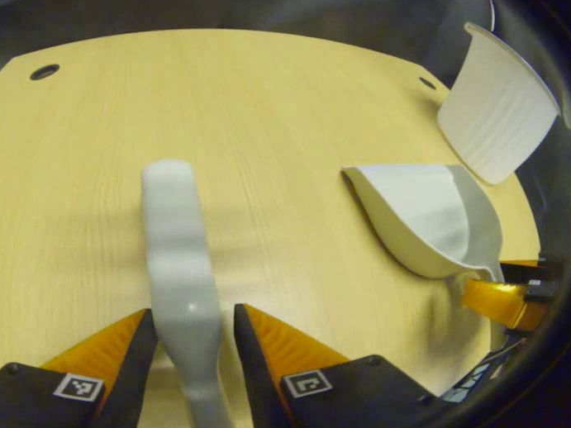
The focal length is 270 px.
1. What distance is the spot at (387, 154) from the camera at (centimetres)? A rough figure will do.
37 centimetres
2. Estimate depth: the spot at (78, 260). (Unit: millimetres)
168 millimetres
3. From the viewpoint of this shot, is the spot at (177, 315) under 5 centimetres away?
no
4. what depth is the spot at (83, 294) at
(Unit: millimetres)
156 millimetres
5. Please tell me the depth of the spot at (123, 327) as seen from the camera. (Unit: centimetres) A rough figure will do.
11 centimetres
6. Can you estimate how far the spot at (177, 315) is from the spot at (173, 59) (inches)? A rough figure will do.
18 inches
